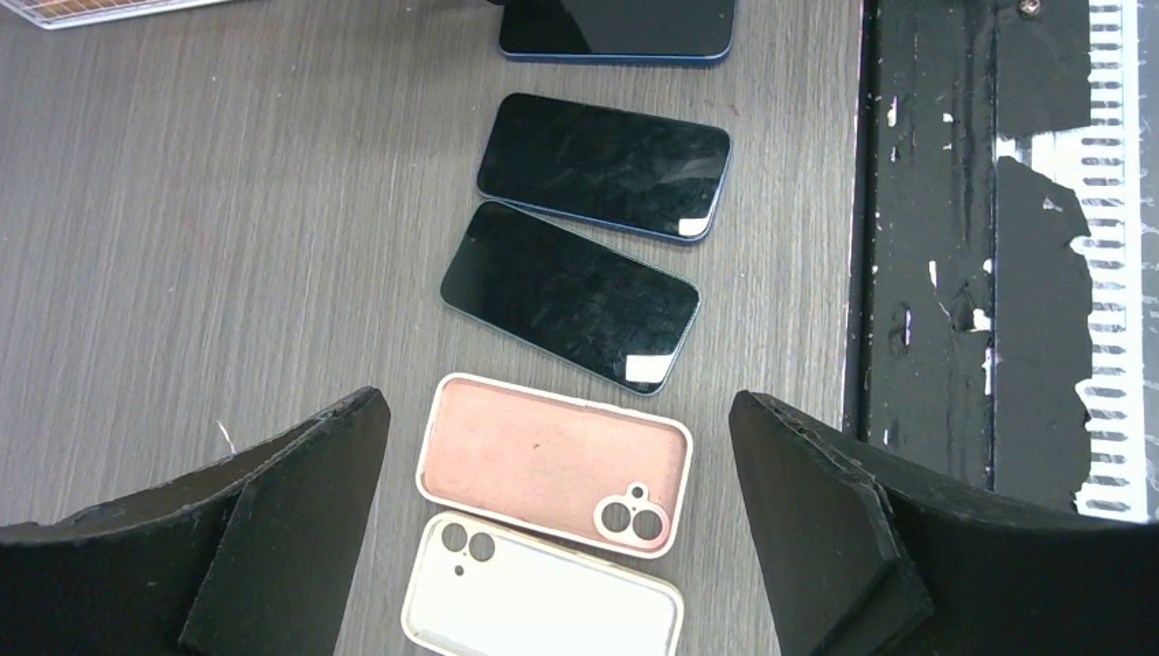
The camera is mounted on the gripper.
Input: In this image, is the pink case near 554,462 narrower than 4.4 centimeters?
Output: no
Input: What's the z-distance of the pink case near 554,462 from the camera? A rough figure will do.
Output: approximately 34 centimeters
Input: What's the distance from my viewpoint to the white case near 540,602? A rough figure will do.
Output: approximately 33 centimeters
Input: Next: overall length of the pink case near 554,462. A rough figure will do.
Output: approximately 15 centimeters
